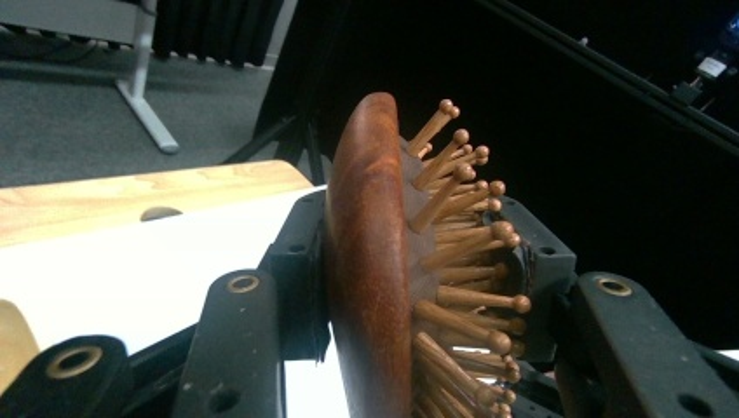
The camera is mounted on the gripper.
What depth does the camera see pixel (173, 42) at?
The distance from the camera to pixel (173, 42) is 201 cm.
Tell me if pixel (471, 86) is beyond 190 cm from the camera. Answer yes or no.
no
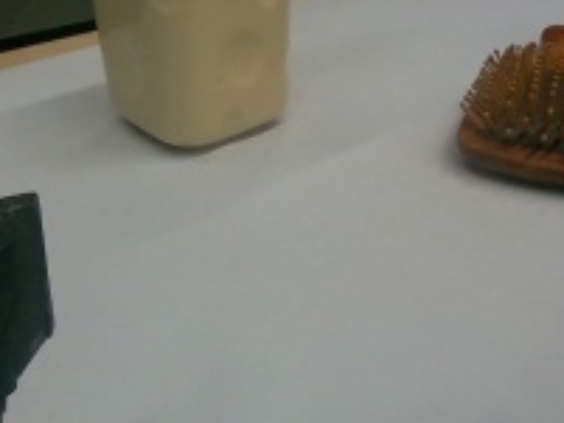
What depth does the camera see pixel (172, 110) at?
The distance from the camera to pixel (172, 110) is 30 cm.
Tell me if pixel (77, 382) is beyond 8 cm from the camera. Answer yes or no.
yes
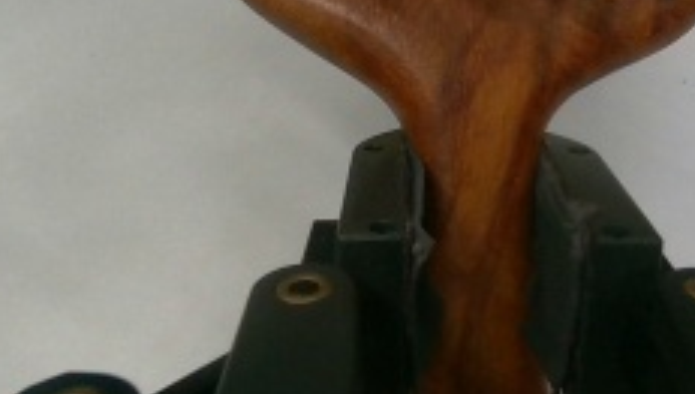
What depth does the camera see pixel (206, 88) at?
The distance from the camera to pixel (206, 88) is 23 cm.
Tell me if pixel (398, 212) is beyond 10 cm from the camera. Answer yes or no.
no
